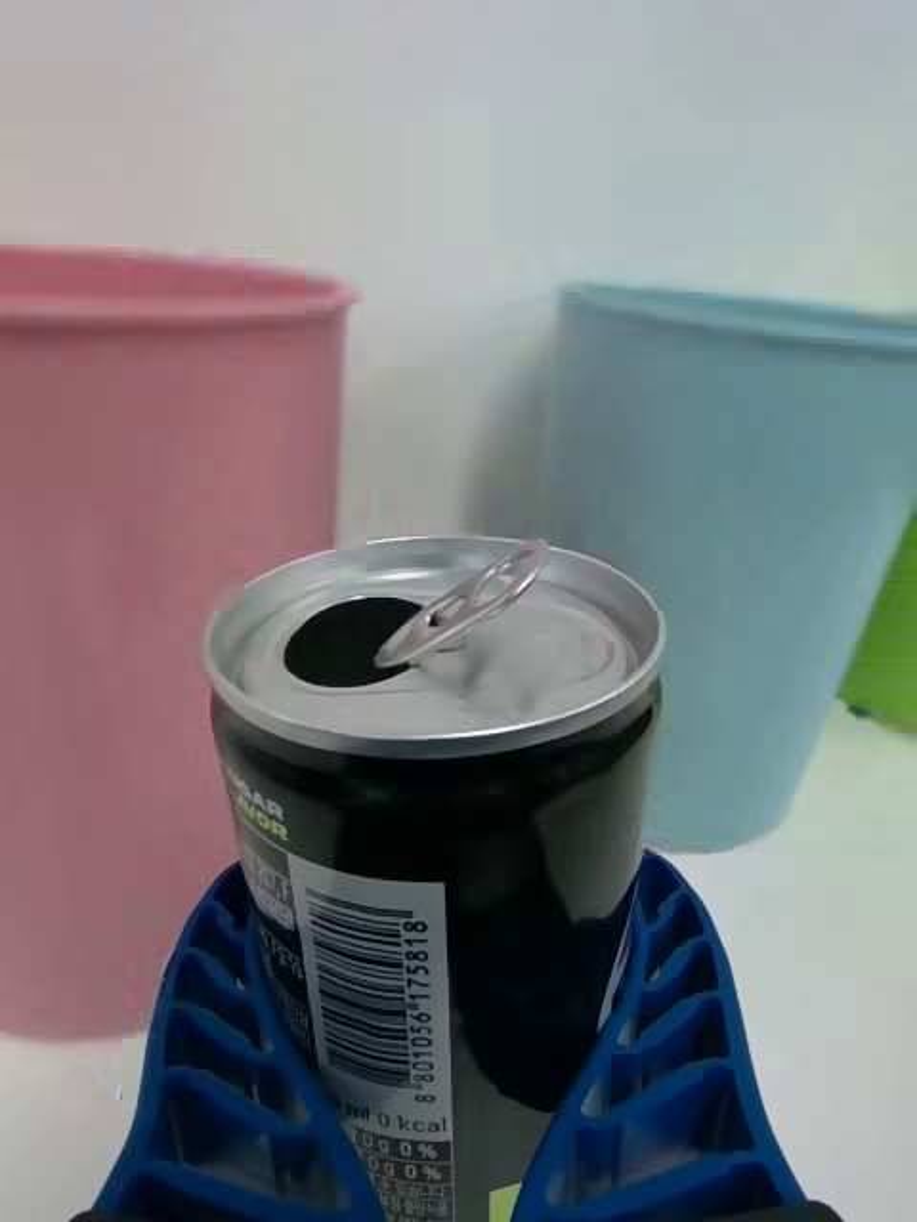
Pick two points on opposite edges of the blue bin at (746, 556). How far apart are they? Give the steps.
True span ≈ 26.2 cm
Opposite edges: (704, 848), (741, 301)
Span in pixels = √((741 − 704)² + (848 − 301)²) = 548 px
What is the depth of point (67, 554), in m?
0.161
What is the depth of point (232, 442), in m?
0.169
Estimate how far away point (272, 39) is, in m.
0.283
